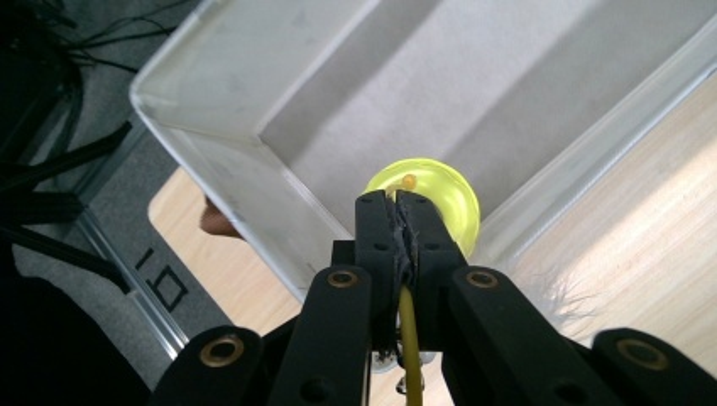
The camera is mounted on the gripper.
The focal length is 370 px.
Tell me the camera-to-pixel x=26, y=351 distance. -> 39.9 in.
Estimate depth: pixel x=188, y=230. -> 19.4 in.
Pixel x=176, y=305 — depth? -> 49.1 in.
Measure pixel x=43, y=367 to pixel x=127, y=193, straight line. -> 22.4 in.
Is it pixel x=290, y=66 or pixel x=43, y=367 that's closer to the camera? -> Pixel x=290, y=66.
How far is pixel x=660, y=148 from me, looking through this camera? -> 14.1 in.
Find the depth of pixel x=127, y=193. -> 50.9 in.
